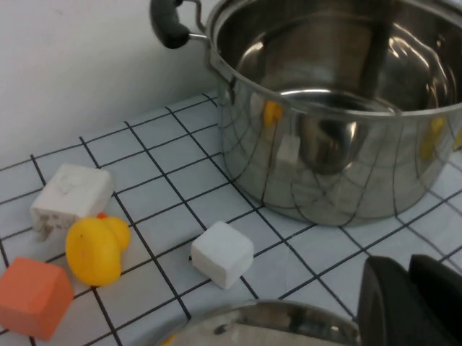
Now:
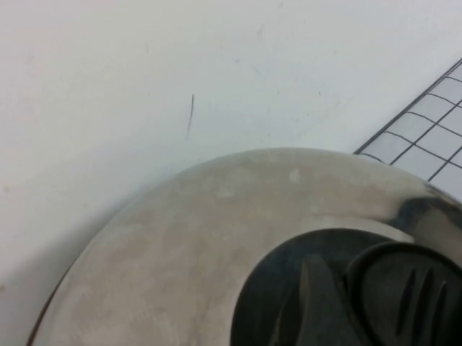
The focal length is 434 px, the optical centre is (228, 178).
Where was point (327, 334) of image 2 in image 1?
on the gripper
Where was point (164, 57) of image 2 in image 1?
out of view
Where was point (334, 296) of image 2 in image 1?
on the gripper
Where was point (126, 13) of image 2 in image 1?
out of view
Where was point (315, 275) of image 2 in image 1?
on the gripper
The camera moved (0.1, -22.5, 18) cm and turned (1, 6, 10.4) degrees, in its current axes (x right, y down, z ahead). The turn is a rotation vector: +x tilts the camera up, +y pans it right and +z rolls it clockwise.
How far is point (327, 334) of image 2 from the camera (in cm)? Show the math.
In image 1: it moves with the camera, so can't triangulate
Depth by eye ≈ 7.6 cm
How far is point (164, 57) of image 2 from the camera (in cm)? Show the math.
In image 1: out of view, so can't triangulate
Depth by eye ≈ 24.0 cm
